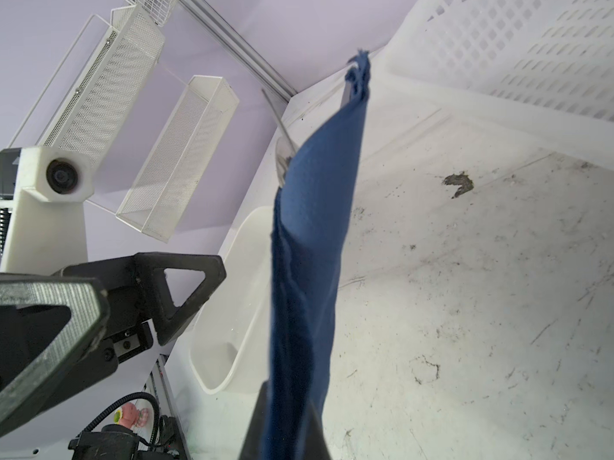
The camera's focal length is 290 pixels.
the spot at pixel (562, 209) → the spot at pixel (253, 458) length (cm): 26.7
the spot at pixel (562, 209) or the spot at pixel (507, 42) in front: spot at pixel (562, 209)
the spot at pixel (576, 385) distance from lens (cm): 18.7
